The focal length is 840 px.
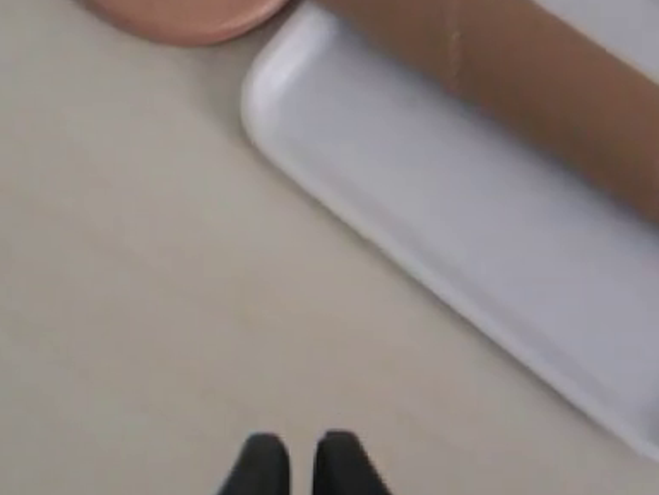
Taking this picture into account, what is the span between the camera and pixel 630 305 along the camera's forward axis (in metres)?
0.389

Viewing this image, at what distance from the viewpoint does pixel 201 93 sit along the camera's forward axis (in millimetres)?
383

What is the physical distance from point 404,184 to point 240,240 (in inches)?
3.13

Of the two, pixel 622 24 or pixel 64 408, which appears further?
pixel 622 24

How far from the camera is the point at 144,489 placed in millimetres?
364

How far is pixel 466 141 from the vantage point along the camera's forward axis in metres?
0.393

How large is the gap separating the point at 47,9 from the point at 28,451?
7.70 inches

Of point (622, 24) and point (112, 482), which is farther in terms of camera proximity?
point (622, 24)

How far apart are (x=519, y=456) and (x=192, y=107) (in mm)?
215

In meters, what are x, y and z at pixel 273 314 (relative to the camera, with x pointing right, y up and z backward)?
(-0.025, -0.030, -0.376)

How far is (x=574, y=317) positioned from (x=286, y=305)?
0.131m

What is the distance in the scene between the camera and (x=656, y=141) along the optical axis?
346 millimetres

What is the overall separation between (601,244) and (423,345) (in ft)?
0.311

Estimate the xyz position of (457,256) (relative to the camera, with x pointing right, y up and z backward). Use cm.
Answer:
(5.9, -0.4, -38.6)

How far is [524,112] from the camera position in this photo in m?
0.356

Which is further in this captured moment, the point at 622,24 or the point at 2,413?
the point at 622,24

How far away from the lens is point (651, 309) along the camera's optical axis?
390 millimetres

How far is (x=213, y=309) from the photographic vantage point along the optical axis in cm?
37.4

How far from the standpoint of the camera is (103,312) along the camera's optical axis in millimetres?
370

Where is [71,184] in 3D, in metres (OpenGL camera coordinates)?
(-0.115, 0.028, -0.375)

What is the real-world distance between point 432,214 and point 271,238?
7.4 cm
